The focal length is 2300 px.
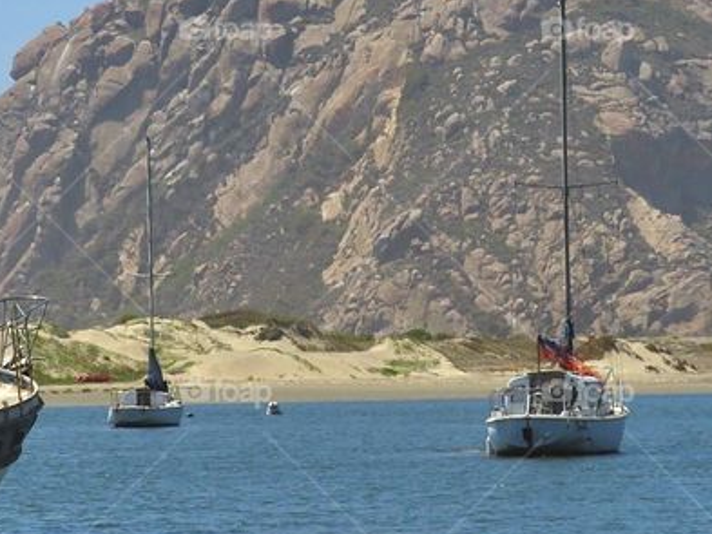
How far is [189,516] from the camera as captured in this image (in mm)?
66569

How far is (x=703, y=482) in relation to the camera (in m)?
80.3

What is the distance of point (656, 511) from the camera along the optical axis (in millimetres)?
67277

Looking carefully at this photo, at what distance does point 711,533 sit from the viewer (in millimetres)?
60592

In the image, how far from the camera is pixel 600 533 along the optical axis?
60.5 m

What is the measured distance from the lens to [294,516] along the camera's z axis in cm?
6584
